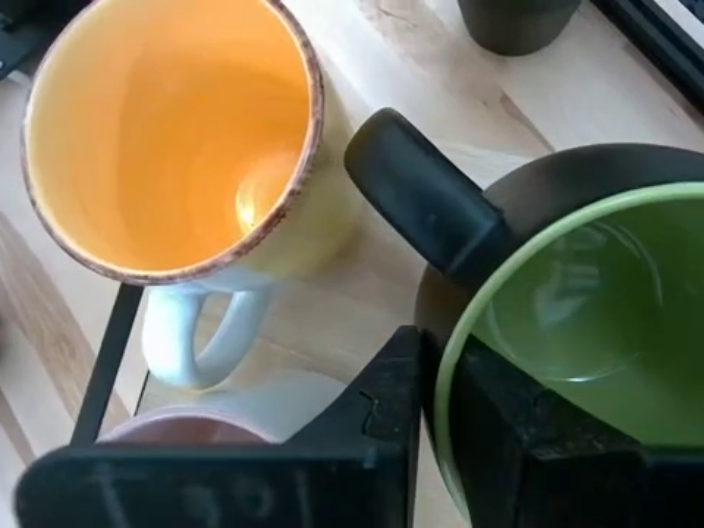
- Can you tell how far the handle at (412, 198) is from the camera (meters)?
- 0.096 meters
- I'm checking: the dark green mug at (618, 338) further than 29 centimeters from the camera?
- no
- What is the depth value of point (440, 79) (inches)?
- 14.8 inches
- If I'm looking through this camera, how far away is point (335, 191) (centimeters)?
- 14.6 centimeters
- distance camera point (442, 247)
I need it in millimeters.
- 95 millimeters
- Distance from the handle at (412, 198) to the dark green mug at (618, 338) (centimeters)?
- 10.1 centimeters
